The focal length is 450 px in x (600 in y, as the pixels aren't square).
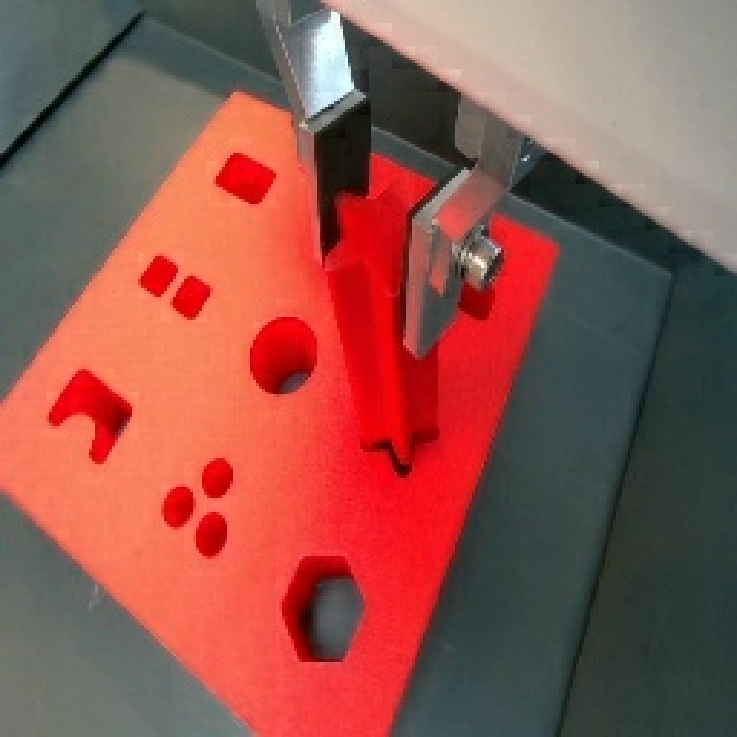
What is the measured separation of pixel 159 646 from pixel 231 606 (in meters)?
0.075

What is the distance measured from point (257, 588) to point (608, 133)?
182 millimetres

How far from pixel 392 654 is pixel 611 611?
11.5 centimetres

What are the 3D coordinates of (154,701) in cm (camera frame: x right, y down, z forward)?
(-10.6, 12.8, 22.8)

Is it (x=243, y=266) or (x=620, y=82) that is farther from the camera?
(x=243, y=266)

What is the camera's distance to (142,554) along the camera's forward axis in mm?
203

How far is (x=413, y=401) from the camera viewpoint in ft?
0.580

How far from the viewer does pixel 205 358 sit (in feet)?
0.777

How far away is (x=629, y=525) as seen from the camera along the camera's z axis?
0.234 metres

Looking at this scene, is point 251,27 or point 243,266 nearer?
point 243,266

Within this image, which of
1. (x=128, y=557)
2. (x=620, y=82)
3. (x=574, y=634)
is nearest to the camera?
(x=620, y=82)

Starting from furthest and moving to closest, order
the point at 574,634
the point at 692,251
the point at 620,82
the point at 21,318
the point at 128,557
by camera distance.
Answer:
the point at 21,318, the point at 692,251, the point at 574,634, the point at 128,557, the point at 620,82

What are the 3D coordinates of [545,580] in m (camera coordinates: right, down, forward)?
(0.098, 0.084, 0.237)

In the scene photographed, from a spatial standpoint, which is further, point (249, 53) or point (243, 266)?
point (249, 53)

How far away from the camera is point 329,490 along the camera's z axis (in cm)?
20.9

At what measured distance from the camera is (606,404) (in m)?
0.269

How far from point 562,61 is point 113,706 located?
27.9 centimetres

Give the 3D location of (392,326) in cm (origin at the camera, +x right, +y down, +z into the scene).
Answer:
(1.1, -1.0, 14.5)

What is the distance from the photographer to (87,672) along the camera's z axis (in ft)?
0.767

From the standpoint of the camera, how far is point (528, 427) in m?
0.267

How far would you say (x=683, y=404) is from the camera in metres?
0.245

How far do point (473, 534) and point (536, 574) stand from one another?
0.036 metres

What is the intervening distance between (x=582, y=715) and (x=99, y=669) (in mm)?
242
